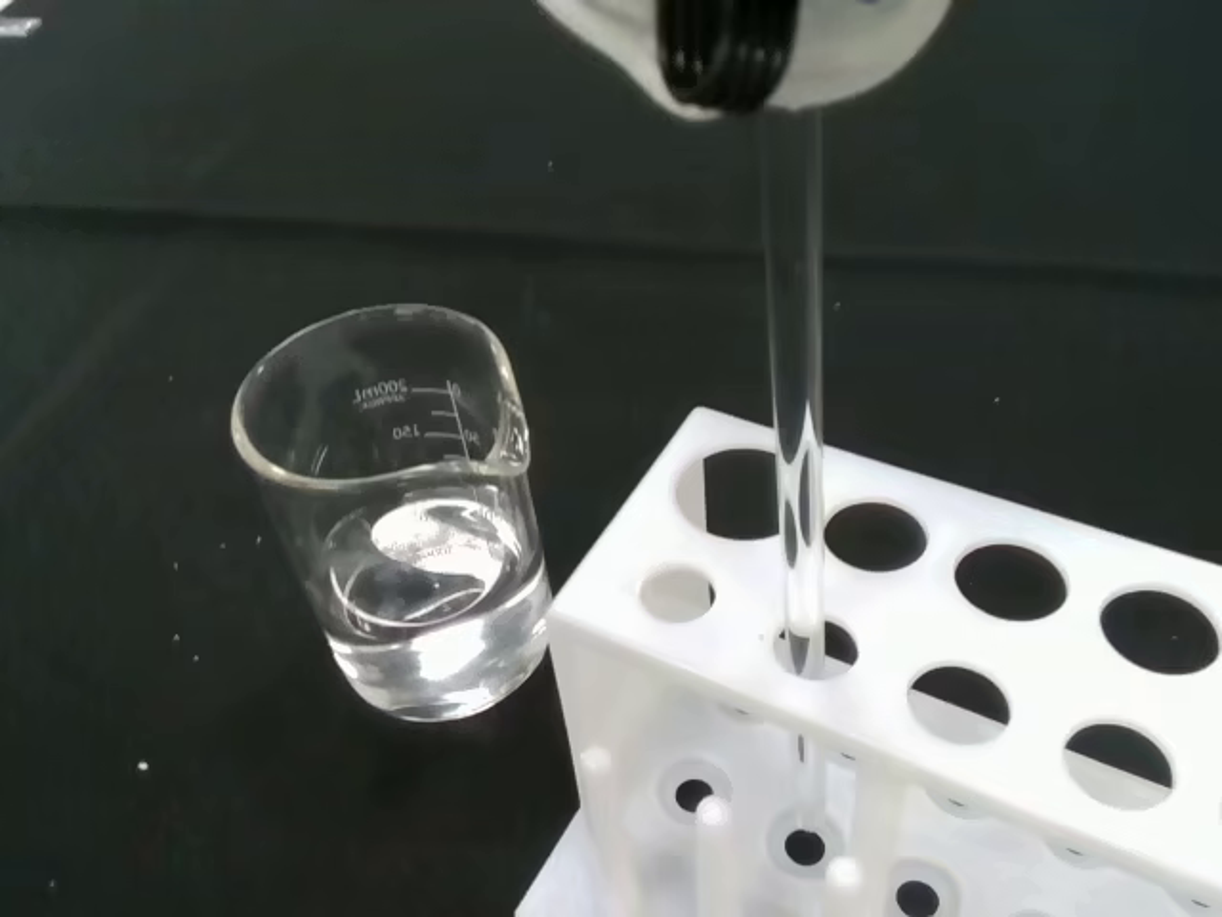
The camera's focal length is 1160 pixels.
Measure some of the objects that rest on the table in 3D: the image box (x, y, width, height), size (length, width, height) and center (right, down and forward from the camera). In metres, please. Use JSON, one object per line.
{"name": "glass beaker", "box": [231, 306, 319, 414], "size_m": [0.065, 0.064, 0.100], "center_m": [-0.053, 0.018, 0.317]}

